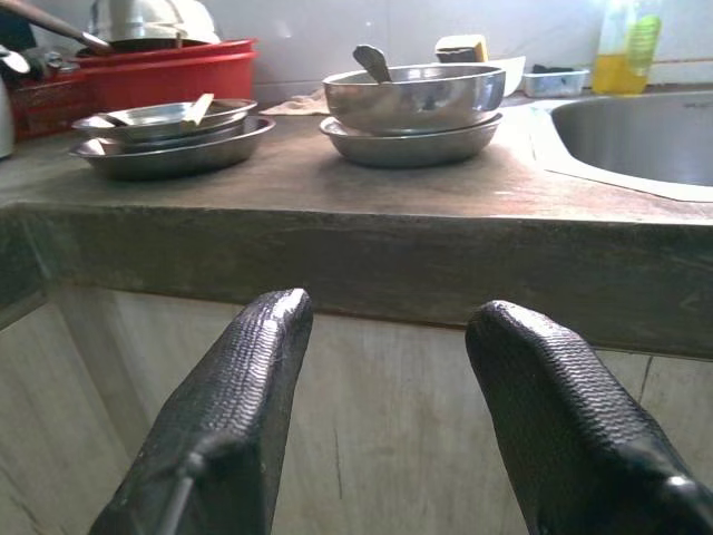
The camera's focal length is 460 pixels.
Prompt: Say the depth of the point at (185, 217). Give it in centimetres. Round it. Leave out the unit.
Response: 33

Prompt: So how far away from us is the point at (599, 161) in this picture in centimetres? Round it. Leave out the unit.
Response: 65

Prompt: How far off is the point at (492, 142) from the point at (364, 328) in centimetres? Round it. Leave out the unit.
Response: 22

Prompt: Estimate the camera's range to the point at (364, 328). Give it in centimetres. Round it. Leave out the unit.
Response: 35

Prompt: Tell me the distance between the point at (185, 217) and the point at (687, 421). Give it in centimetres. Round it. Leave out the unit.
Response: 38

Prompt: Checking: how far is the point at (433, 350) from my camera right now in centimetres? Round it. Leave out the unit.
Response: 35

Prompt: What distance is there between the point at (146, 388) and the point at (599, 161) in centimetres? Round it. Leave out the unit.
Response: 67

Prompt: please estimate depth for the point at (146, 388)
Give it in centimetres. Round it. Leave out the unit.
Response: 49

